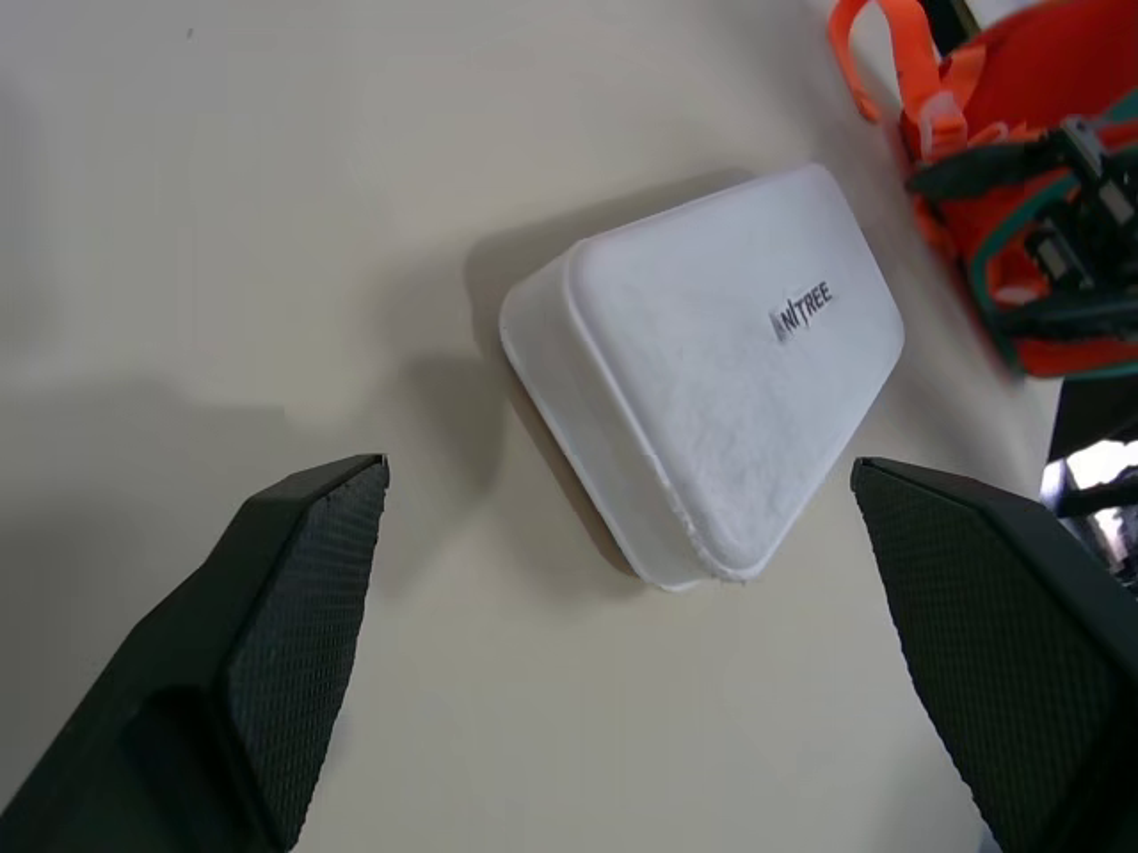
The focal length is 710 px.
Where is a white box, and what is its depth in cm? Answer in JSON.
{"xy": [705, 350], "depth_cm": 15.6}
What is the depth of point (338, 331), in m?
0.131
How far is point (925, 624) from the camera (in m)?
0.081
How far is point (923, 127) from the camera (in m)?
0.405
